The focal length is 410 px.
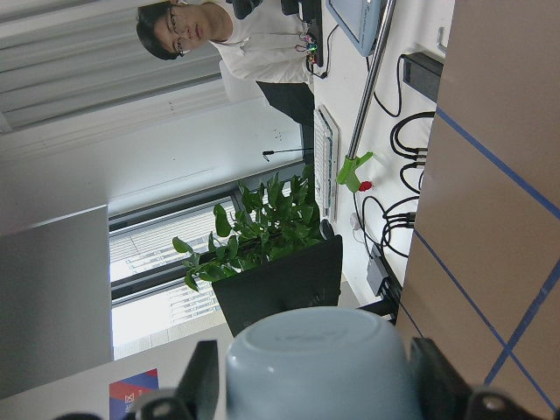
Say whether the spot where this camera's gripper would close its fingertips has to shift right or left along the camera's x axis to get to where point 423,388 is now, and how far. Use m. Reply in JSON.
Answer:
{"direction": "right", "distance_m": 0.034}

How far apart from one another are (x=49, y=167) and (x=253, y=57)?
276.4cm

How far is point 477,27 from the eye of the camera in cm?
42.6

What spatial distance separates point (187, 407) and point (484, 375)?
657 mm

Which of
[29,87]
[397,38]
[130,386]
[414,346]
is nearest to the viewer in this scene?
[414,346]

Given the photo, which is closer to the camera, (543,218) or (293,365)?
(293,365)

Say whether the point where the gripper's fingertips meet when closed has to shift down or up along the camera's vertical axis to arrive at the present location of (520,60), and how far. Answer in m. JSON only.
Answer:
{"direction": "up", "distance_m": 0.200}

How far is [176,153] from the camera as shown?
374.3 cm

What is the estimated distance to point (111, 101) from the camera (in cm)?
331.7

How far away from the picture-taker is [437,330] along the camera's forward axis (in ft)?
2.46

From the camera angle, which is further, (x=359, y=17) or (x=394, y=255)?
(x=394, y=255)

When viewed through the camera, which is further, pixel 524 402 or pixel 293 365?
pixel 524 402

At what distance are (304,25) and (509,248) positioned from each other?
870mm

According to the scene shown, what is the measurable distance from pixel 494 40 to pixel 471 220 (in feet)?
0.76

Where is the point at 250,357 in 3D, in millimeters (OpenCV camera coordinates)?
(-9, 45, 123)

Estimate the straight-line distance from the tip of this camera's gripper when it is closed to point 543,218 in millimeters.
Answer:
370

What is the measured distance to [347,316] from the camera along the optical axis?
0.15 meters

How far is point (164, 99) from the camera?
340.0cm

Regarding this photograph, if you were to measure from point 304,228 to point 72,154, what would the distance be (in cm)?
210.2

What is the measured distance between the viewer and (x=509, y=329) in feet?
1.75

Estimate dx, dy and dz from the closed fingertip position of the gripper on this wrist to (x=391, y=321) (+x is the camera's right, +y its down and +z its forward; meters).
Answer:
(0.289, 0.248, 0.957)

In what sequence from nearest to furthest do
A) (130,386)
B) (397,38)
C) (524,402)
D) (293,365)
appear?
(293,365) < (524,402) < (397,38) < (130,386)

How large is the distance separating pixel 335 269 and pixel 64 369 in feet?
7.90

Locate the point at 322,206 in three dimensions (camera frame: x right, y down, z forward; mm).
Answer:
(144, -11, 1446)

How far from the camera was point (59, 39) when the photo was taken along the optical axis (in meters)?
2.92

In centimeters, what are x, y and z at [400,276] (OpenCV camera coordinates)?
(29.6, 16.7, 101.8)

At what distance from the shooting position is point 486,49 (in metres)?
0.42
